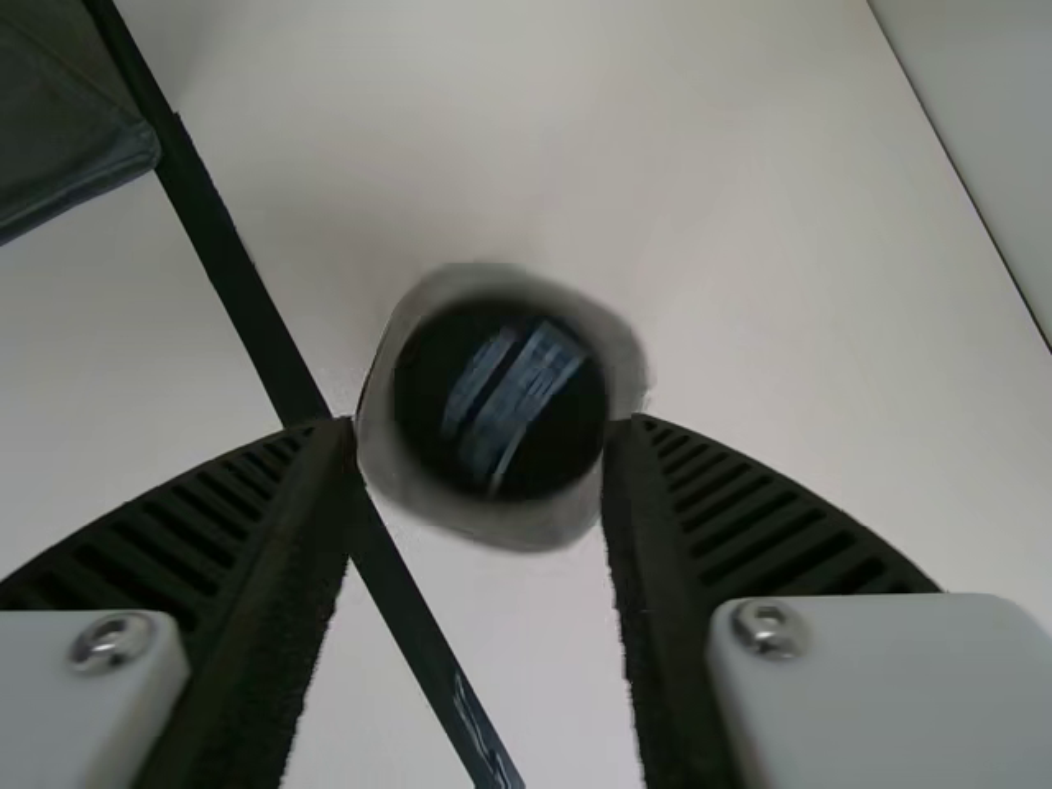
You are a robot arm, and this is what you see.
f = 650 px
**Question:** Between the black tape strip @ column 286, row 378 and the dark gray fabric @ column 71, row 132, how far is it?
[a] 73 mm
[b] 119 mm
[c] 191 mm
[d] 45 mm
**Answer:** [b]

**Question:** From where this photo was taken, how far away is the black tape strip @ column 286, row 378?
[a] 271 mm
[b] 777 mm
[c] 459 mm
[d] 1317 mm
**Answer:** [a]

